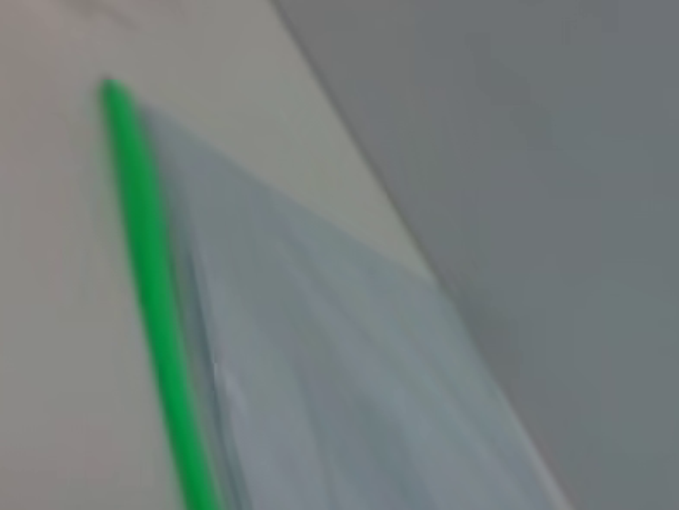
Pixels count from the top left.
The Euclidean distance from the surface at (x=605, y=203) to the surface at (x=590, y=244) measures 2 cm.
The 3D distance between the surface at (x=469, y=303) and the surface at (x=622, y=422) comes to 10 cm.
Of the two, the surface at (x=439, y=63) and the surface at (x=662, y=329), the one nearest the camera is the surface at (x=662, y=329).
